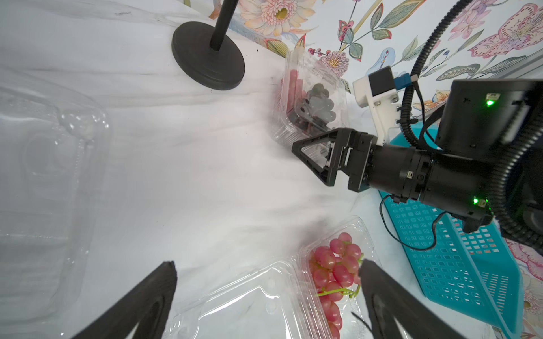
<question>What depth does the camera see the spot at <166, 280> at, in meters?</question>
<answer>~0.088 meters</answer>
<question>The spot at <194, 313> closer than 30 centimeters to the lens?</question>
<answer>yes</answer>
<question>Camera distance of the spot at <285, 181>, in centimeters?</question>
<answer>~29.1 centimeters</answer>
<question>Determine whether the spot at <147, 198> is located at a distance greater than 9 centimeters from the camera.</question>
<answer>yes</answer>
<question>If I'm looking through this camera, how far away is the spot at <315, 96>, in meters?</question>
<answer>~0.309 meters</answer>
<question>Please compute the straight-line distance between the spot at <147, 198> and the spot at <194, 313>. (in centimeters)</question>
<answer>~11.1 centimeters</answer>
